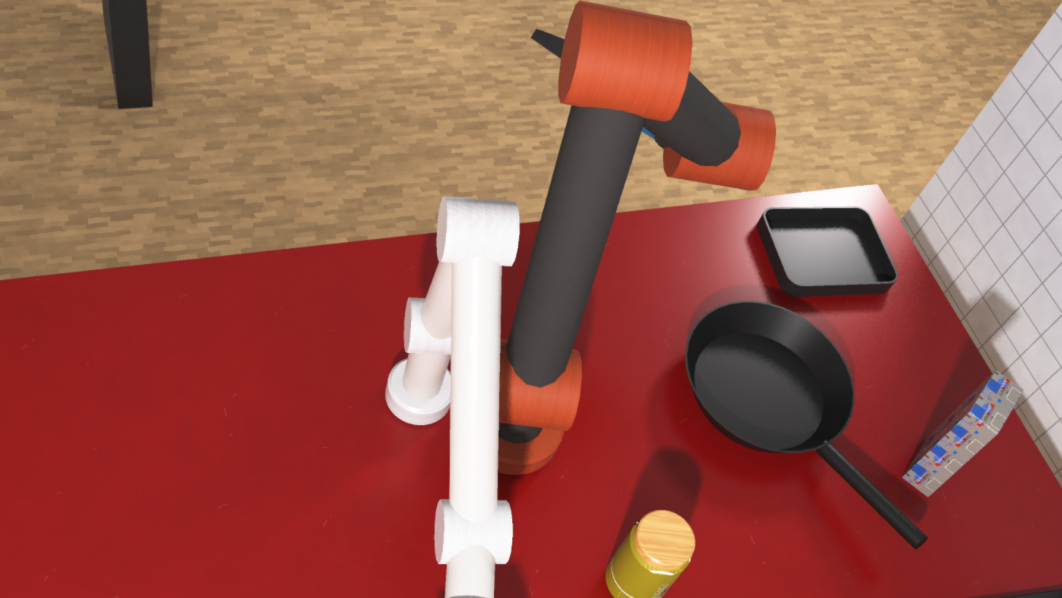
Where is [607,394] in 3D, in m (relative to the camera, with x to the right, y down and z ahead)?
(0.102, 0.127, 1.509)

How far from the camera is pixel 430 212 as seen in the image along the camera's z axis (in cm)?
271.7

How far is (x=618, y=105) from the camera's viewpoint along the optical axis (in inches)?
42.66

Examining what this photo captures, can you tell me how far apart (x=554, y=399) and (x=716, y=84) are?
210.2cm

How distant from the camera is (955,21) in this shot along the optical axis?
12.042 ft

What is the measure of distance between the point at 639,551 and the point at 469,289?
37.3 centimetres

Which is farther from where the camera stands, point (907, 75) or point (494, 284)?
point (907, 75)

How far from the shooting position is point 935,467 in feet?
4.872

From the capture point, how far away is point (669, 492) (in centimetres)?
144.3

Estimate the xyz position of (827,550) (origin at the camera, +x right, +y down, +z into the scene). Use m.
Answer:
(0.375, 0.317, 1.444)

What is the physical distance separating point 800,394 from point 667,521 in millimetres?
393

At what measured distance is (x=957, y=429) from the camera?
1.426m

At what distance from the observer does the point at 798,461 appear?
1.514 meters

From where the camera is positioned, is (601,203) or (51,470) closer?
(601,203)

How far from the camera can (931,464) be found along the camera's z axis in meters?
1.487

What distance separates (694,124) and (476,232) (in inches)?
11.24

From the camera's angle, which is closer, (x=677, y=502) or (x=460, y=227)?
(x=460, y=227)
